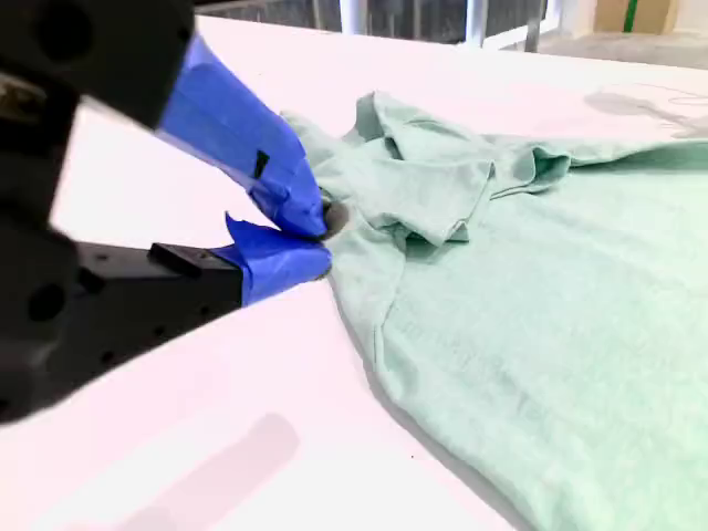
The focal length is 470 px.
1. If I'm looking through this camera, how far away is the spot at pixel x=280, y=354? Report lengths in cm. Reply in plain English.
The spot at pixel x=280, y=354 sits about 16.2 cm away.
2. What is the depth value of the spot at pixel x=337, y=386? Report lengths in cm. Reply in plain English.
It's about 14.8 cm away.
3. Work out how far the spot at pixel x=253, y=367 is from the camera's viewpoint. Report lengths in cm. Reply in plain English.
15.7 cm or so.
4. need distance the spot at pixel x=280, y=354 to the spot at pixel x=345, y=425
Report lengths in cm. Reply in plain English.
Somewhere around 3.9 cm.
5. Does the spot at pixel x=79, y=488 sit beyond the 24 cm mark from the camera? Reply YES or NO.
NO.
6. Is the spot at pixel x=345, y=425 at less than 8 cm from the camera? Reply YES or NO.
NO.
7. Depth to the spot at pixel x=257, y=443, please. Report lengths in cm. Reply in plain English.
13.1 cm, roughly.
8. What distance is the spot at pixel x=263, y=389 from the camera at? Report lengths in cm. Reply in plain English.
The spot at pixel x=263, y=389 sits about 14.8 cm away.
